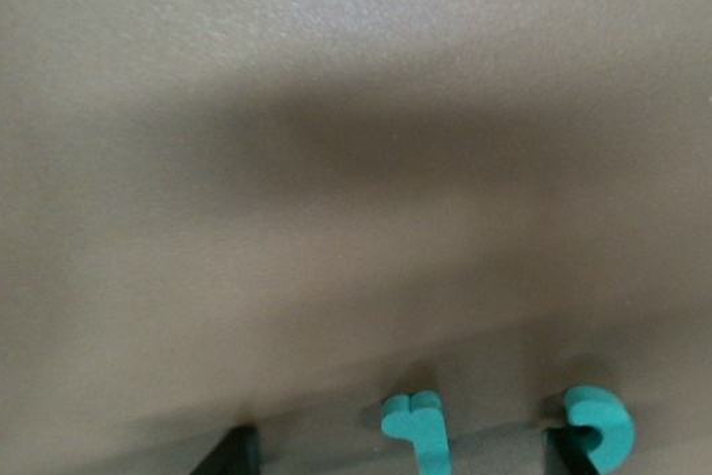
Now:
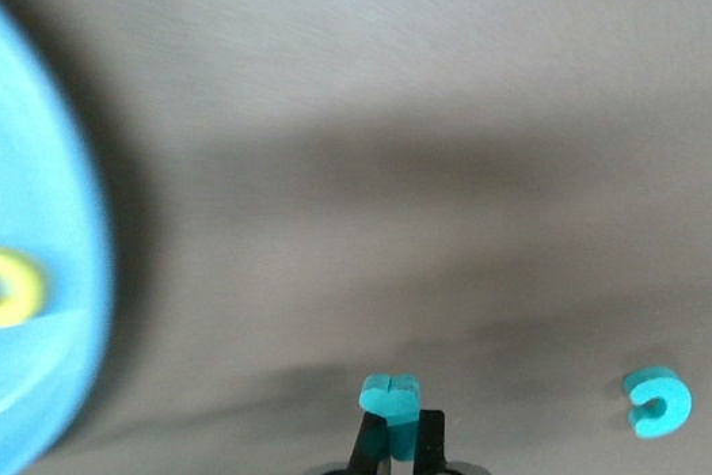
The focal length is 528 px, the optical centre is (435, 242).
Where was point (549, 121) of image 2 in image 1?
[472, 48]
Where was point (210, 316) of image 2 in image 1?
[35, 329]
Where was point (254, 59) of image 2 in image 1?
out of view
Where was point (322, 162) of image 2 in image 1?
[159, 114]
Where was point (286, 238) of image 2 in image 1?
[124, 221]
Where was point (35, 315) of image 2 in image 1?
out of view
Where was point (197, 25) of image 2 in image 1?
out of view
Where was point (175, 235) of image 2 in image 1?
out of view
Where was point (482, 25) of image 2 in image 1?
out of view
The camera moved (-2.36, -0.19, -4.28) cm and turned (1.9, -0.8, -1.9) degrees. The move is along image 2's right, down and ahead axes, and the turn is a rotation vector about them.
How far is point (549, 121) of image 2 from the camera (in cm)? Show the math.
Match in image 1: (472, 48)
Lens distortion: small
With the camera's turn undone = (472, 48) rotated by (-1.9, 0.8, 1.9) degrees = (485, 69)
Disparity in x = 485 - 549 = -64 px
Pixels from centre = 485 - 435 = 50 px
Depth = (focal length · move right - pixels from centre · move ahead) / disparity = (528 · (-2.36) - 50 · (-4.28)) / (-64) = (-1246.08 - (-214)) / (-64) = -1032.08 / (-64) = 16.1 cm
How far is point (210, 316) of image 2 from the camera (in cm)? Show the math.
Match in image 1: (35, 329)
Lens distortion: small
With the camera's turn undone = (35, 329) rotated by (-1.9, 0.8, 1.9) degrees = (41, 333)
Disparity in x = 41 - 210 = -169 px
Pixels from centre = 41 - 435 = -394 px
Depth = (focal length · move right - pixels from centre · move ahead) / disparity = (528 · (-2.36) - (-394) · (-4.28)) / (-169) = (-1246.08 - 1686.32) / (-169) = -2932.4 / (-169) = 17.4 cm
